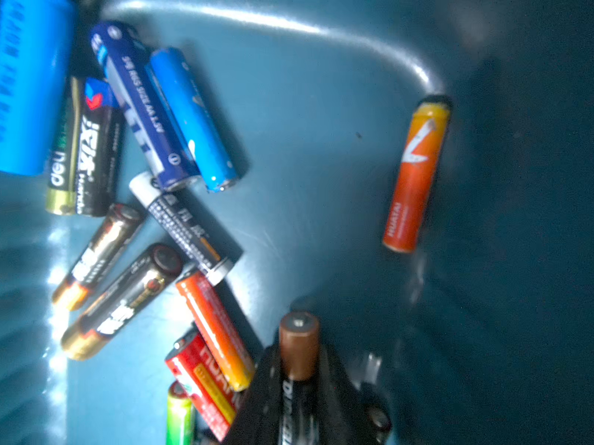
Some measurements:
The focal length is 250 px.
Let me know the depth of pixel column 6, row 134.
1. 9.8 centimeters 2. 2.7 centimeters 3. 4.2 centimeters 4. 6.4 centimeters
4. 6.4 centimeters
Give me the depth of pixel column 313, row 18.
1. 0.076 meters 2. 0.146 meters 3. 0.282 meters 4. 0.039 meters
1. 0.076 meters
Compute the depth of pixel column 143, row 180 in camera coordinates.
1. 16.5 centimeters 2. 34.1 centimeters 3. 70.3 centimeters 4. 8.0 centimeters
4. 8.0 centimeters
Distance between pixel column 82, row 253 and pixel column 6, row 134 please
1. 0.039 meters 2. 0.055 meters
1. 0.039 meters
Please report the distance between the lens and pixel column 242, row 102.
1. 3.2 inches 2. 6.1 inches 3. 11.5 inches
1. 3.2 inches
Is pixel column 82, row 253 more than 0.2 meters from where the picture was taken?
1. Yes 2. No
2. No
